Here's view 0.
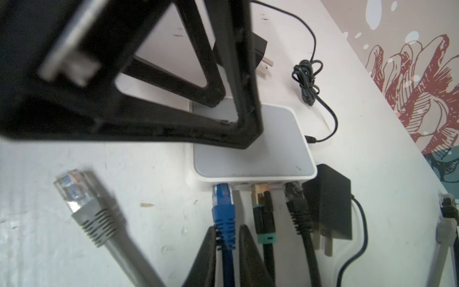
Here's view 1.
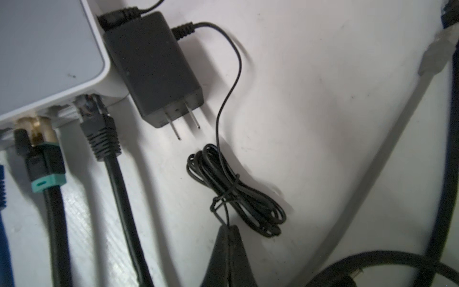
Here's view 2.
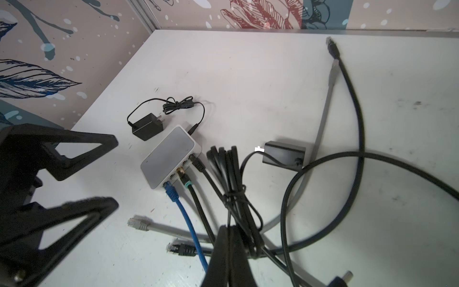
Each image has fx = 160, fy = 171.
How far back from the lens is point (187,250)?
21.9 centimeters
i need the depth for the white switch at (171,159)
27.6 centimeters
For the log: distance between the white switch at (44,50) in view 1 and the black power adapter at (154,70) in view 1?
5.7 centimeters
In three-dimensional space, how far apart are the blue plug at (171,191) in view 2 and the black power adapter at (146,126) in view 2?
14.4 centimeters
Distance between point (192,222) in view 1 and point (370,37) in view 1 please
19.0 centimeters
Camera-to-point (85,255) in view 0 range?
8.7 centimeters
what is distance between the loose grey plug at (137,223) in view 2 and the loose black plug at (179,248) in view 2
9.3 centimeters
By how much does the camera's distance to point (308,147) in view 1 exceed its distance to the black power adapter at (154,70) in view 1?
2.7 centimeters
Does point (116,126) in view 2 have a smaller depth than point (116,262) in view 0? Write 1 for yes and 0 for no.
0
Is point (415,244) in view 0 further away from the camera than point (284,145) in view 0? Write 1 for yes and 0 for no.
1
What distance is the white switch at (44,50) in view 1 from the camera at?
8.4 centimeters
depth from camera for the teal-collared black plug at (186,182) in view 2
25.5 centimeters
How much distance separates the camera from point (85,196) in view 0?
9.3 centimeters
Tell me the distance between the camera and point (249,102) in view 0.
6.4 centimeters
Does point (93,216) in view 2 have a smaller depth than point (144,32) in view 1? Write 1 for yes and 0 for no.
0
